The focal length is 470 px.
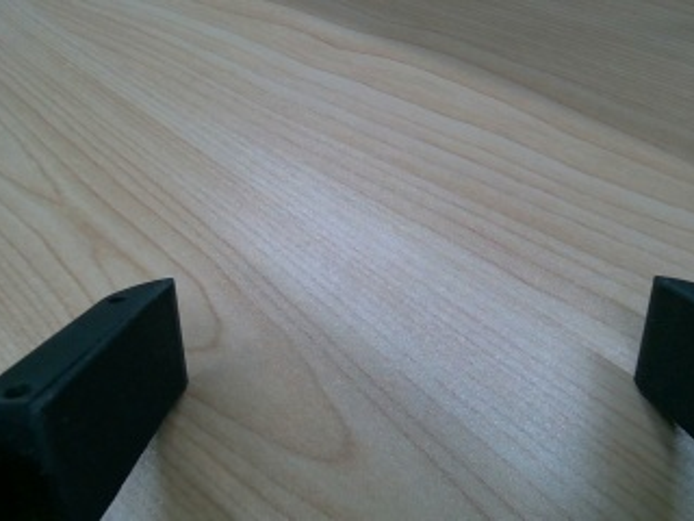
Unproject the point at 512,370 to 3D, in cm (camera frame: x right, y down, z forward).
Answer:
(4.6, 3.0, 13.0)

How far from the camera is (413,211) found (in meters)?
0.165

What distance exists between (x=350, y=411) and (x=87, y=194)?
0.125 meters

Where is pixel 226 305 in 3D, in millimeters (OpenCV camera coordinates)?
(-36, 13, 144)

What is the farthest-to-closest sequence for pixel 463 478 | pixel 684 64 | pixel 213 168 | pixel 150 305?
pixel 684 64 → pixel 213 168 → pixel 463 478 → pixel 150 305

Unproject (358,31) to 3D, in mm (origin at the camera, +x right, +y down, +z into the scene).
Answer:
(6, -115, 237)

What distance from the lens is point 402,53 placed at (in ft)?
0.736

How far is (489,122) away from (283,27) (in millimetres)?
120

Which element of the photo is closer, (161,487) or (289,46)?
(161,487)

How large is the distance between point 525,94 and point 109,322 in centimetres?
19.1

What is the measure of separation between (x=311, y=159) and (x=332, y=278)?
0.056 metres

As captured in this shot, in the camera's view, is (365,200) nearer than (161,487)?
No

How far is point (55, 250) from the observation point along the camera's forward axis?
6.25 inches

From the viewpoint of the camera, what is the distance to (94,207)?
0.558ft

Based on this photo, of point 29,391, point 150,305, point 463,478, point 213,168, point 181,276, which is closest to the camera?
point 29,391

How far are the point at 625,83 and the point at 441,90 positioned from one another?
0.085m

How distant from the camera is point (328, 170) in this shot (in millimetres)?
178

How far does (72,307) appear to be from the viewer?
0.479ft

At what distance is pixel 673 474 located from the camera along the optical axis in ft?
0.366

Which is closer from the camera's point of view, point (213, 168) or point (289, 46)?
point (213, 168)

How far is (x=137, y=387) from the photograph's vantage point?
3.18 inches

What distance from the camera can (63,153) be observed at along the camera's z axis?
18.7 cm

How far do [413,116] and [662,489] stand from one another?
0.152 metres
